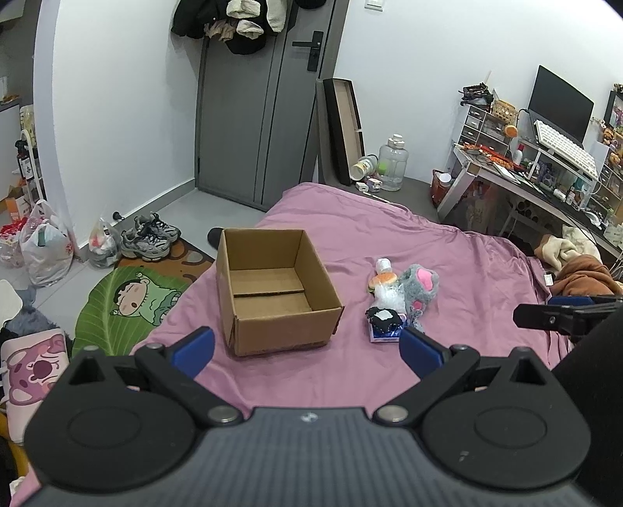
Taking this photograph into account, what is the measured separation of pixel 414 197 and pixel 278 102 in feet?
2.761

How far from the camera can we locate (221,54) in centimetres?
127.5

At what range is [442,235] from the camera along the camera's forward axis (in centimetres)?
80.4

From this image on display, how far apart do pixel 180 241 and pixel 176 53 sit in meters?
1.018

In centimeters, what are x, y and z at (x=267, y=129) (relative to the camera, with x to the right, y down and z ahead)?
(-21.9, -70.5, 145.5)

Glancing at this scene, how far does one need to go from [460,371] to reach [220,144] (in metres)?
1.785

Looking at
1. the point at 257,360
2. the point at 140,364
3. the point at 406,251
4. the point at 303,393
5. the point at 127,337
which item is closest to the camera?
the point at 140,364

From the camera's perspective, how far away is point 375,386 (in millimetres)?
412

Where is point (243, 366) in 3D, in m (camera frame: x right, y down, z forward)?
(-0.096, 0.161, 0.411)

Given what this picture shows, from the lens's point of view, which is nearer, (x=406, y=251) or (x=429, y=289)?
(x=429, y=289)

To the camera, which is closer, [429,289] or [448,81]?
[429,289]

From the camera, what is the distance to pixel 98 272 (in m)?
1.069

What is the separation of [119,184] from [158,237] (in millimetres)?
367

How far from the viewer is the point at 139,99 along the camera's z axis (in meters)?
1.075

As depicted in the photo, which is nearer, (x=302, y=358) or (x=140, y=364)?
(x=140, y=364)

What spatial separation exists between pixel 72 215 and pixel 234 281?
103.8cm

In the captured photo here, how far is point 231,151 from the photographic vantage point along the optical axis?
160.5 cm

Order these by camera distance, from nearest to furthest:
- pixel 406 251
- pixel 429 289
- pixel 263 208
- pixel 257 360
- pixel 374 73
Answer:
1. pixel 257 360
2. pixel 429 289
3. pixel 406 251
4. pixel 374 73
5. pixel 263 208

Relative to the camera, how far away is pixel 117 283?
3.435 ft

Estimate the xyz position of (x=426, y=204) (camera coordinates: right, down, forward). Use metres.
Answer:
(0.486, -0.227, 1.104)

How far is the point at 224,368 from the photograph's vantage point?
1.297ft

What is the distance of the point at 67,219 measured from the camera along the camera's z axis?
0.971m

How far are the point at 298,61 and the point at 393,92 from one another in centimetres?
49.0
